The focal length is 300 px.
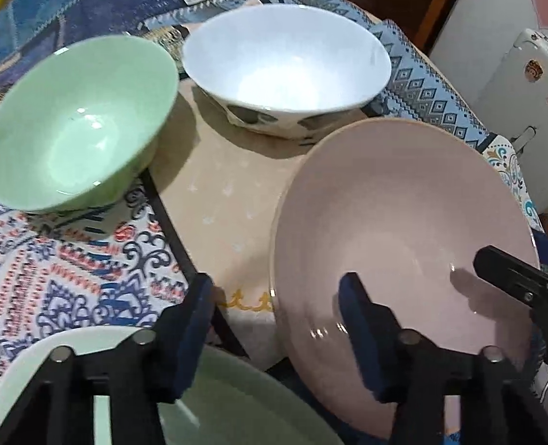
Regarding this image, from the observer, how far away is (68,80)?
166 mm

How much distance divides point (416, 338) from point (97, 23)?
1.529ft

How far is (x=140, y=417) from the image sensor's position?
0.051 meters

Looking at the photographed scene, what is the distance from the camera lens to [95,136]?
18.0 cm

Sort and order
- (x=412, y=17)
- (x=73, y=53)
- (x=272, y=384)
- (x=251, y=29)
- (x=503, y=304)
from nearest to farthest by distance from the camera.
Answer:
(x=272, y=384) < (x=503, y=304) < (x=73, y=53) < (x=251, y=29) < (x=412, y=17)

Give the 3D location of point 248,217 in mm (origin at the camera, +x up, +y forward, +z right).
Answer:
(3, 163, -14)

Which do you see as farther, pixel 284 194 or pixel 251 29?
pixel 251 29

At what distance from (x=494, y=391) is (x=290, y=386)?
0.099m

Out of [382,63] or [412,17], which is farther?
[412,17]

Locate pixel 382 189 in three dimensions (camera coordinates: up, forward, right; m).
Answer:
(0.018, 0.161, 0.062)

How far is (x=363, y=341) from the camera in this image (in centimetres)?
8.4

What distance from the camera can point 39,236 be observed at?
0.463 feet

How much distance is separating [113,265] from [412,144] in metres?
0.173

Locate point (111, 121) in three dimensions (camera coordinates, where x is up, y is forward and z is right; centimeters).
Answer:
(7.3, 18.5, -12.0)

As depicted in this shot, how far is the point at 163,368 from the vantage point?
0.071 m

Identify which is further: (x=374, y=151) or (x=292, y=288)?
(x=374, y=151)

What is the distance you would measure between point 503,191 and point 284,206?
137 mm

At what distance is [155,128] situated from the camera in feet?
0.447

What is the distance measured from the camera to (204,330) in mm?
100

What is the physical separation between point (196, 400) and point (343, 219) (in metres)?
0.116

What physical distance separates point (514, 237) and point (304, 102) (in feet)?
0.570

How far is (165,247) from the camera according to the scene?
14.4cm

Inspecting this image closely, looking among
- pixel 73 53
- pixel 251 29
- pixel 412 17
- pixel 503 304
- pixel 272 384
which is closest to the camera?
pixel 272 384
